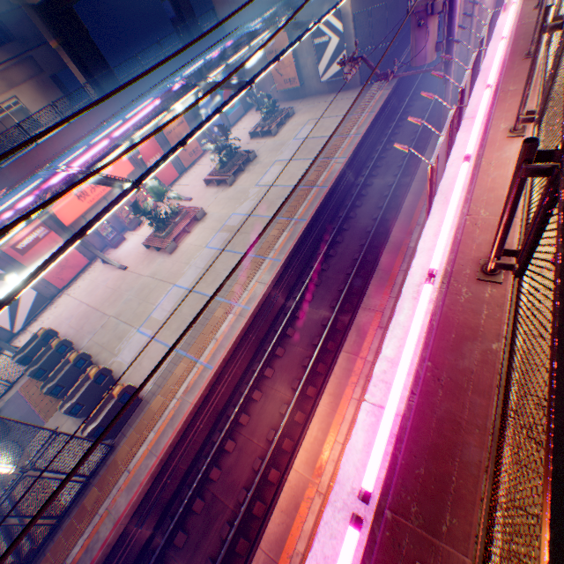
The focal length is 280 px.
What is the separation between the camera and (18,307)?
17594mm

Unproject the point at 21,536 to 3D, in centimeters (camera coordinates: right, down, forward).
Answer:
(-161, 157, 174)

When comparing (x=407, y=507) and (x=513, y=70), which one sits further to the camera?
(x=513, y=70)

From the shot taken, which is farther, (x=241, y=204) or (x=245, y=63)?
(x=241, y=204)

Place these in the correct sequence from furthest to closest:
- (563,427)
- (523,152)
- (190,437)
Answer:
1. (190,437)
2. (523,152)
3. (563,427)

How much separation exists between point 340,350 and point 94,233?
19389 millimetres

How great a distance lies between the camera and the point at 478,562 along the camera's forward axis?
1543 millimetres

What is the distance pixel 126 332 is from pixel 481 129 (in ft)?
53.1

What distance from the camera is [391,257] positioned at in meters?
12.1

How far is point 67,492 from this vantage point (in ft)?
34.0

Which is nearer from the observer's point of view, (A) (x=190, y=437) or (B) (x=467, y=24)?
(A) (x=190, y=437)

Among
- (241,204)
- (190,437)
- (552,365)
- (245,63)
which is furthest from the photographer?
(241,204)

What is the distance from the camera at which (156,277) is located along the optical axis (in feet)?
55.8

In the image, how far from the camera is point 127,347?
553 inches

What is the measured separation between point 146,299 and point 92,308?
4148 mm

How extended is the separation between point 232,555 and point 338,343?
7.71m

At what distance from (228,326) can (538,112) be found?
11.6 meters

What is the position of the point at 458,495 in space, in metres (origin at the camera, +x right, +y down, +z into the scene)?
(1.16, 1.40, 1.85)

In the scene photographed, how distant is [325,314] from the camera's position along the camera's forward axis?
12.9 metres

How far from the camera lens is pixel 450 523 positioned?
1.78m

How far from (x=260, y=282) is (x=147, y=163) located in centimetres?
1607

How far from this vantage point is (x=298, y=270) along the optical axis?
15.0 m

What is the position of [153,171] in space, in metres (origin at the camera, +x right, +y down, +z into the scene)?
(-4.17, -3.60, 9.17)
